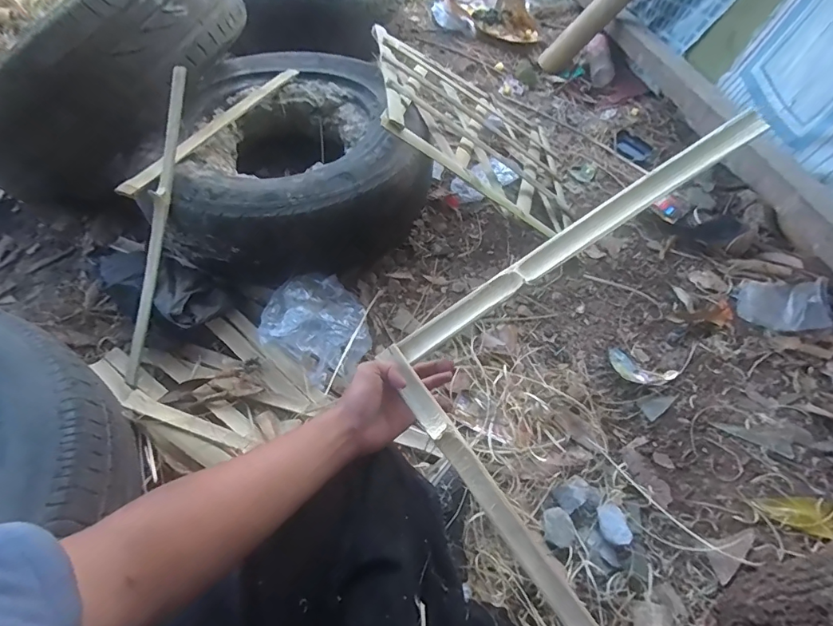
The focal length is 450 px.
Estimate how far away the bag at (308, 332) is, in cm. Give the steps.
Opposite edges: (274, 291), (359, 362)
Actual span ~ 18.7 cm
Span in pixels = sqrt((359 - 274)**2 + (362 - 291)**2) = 111 px
Distance = focal length * actual span / span in pixels = 450 * 18.7 / 111 = 75.8 cm
